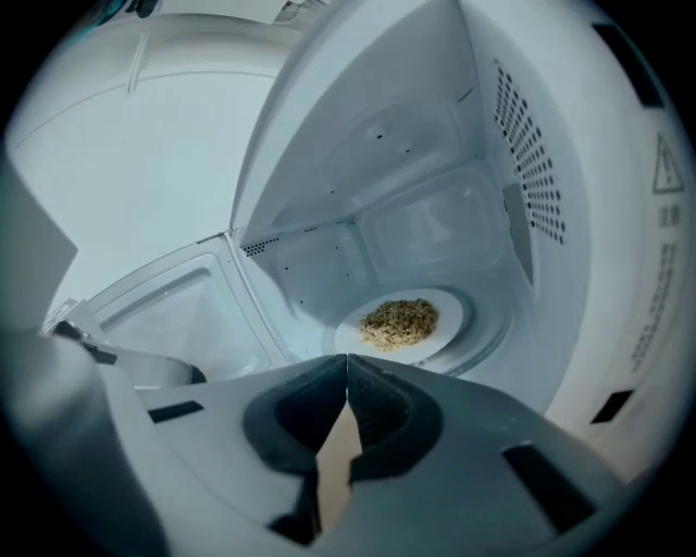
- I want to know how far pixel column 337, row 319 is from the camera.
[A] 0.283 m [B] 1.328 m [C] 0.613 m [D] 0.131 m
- [A] 0.283 m
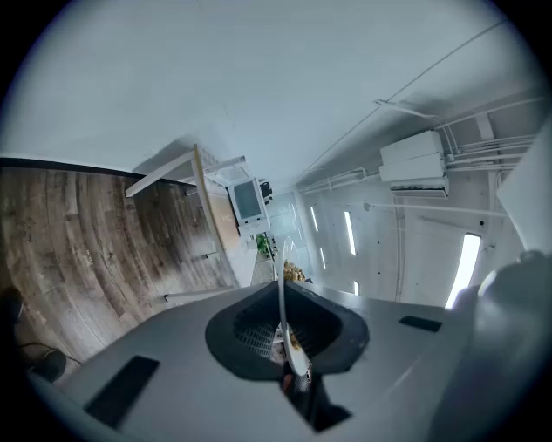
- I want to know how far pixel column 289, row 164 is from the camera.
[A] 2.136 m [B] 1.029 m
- [A] 2.136 m
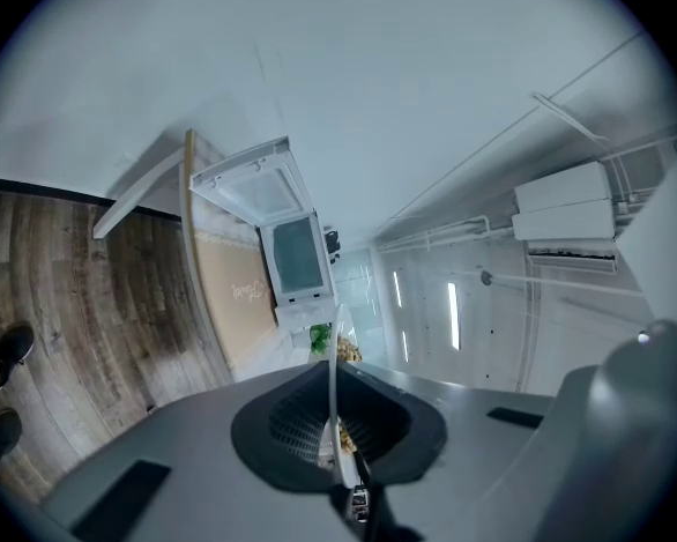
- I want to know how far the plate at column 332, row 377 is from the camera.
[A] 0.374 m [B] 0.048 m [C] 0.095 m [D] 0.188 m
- [C] 0.095 m
